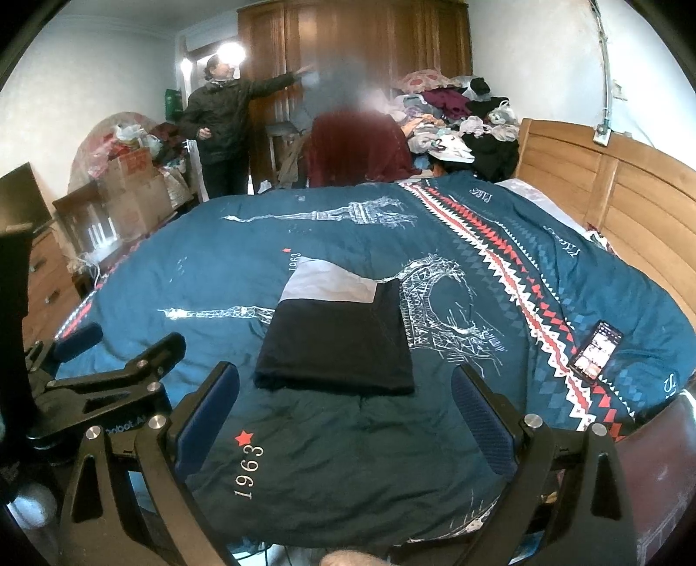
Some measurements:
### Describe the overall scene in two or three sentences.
A cluttered bedroom is seen over a bed with a dark teal patterned cover, on which lie a folded black and grey cloth and a phone. Someone in dark clothing stands at the far side with an arm stretched out, near a wooden wardrobe and a big heap of clothes. Black gripper parts fill the near edge of the view.

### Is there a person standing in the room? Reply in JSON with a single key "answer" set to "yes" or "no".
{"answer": "yes"}

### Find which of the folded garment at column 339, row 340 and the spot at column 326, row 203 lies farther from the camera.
spot at column 326, row 203

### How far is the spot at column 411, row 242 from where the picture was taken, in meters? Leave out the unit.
0.76

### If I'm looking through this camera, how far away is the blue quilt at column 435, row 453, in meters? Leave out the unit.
0.30

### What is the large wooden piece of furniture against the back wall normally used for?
It is a wardrobe, normally used for storing clothes.

